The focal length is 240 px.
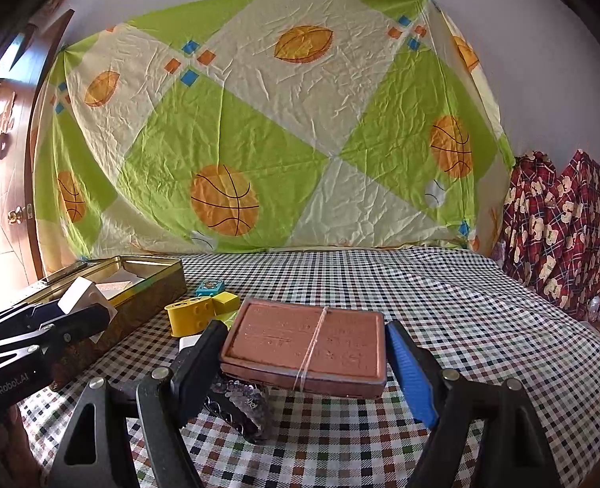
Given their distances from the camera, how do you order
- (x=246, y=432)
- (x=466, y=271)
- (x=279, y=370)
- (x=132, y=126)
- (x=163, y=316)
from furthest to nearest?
(x=132, y=126), (x=466, y=271), (x=163, y=316), (x=246, y=432), (x=279, y=370)

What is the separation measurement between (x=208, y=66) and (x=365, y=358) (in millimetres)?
626

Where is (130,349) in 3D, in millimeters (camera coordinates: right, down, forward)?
(-190, 113, 205)

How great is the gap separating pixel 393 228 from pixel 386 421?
0.457 meters

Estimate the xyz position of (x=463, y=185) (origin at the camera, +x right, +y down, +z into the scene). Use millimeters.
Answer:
(405, -152, 497)

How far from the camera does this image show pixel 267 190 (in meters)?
0.505

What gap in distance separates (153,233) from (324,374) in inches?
23.67

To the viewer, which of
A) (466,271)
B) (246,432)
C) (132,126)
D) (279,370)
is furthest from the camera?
(132,126)

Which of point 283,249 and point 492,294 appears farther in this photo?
point 283,249

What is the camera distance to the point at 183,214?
0.512m

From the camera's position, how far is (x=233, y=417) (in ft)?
0.389

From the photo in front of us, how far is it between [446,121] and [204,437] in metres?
0.709

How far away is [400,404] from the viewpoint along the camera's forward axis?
0.474 ft

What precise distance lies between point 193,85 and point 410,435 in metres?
0.676

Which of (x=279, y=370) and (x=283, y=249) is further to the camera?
(x=283, y=249)

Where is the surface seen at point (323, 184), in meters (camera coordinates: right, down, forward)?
(0.049, -0.126, 0.507)

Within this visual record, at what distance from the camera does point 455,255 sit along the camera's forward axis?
448 millimetres

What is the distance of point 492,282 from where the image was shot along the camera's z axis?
344mm

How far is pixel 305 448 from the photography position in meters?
0.115

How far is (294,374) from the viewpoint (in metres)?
0.087

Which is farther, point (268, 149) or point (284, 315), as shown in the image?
point (268, 149)

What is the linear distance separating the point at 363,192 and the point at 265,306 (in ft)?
1.463

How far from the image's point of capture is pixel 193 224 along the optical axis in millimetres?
519
